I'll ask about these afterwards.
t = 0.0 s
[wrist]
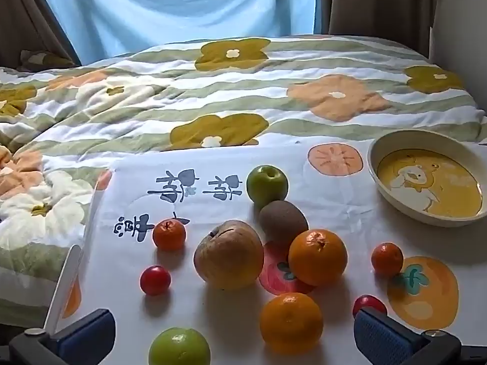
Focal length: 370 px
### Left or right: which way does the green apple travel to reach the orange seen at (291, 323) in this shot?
Right

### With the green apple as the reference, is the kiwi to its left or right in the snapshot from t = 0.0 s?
Right

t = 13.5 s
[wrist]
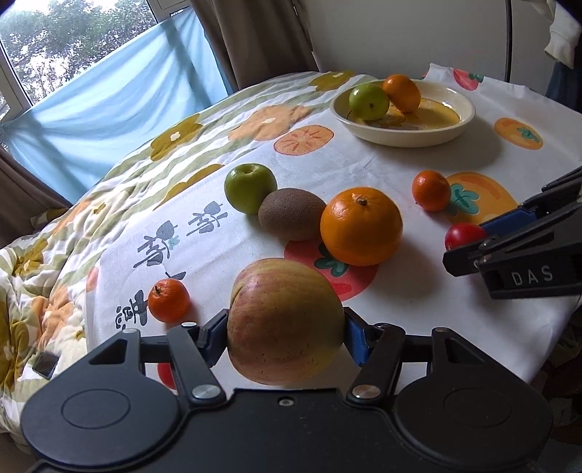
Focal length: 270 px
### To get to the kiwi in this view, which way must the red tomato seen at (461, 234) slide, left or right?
Left

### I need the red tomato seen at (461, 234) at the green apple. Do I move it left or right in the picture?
Left

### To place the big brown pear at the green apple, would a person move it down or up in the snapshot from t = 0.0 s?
Down

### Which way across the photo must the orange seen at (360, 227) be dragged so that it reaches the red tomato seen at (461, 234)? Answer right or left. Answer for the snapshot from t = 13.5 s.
Right

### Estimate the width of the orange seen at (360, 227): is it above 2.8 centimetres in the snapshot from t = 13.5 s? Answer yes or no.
Yes

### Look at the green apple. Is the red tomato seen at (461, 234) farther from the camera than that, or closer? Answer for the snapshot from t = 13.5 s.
Closer

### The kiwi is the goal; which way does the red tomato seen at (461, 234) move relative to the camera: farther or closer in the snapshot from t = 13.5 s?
Farther

